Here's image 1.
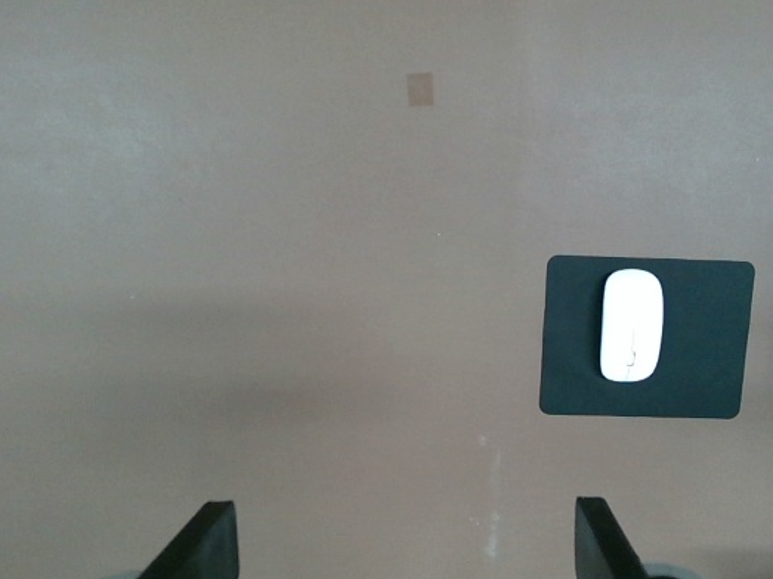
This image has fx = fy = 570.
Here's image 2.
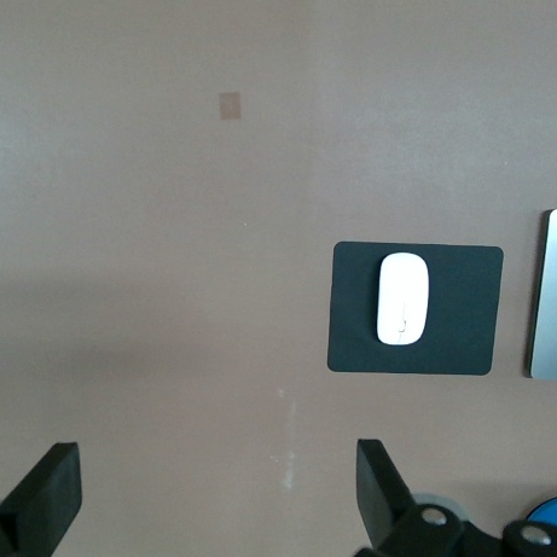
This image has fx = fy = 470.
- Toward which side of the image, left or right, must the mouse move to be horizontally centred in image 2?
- Left
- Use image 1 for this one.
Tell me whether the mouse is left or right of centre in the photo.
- Right
